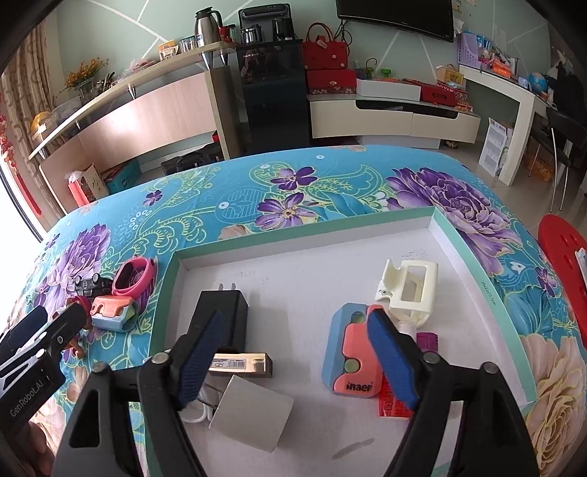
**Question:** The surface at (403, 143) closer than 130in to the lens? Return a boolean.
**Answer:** true

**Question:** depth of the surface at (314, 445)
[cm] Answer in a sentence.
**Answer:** The distance between the lens and the surface at (314, 445) is 10.7cm.

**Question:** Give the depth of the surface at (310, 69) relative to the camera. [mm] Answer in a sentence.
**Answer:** In camera coordinates, the surface at (310, 69) has a depth of 1093mm.

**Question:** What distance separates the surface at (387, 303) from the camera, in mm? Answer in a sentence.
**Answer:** The depth of the surface at (387, 303) is 176mm.

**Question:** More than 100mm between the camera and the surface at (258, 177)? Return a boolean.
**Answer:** true

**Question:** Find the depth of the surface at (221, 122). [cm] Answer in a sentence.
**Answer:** The surface at (221, 122) has a depth from the camera of 84.1cm.

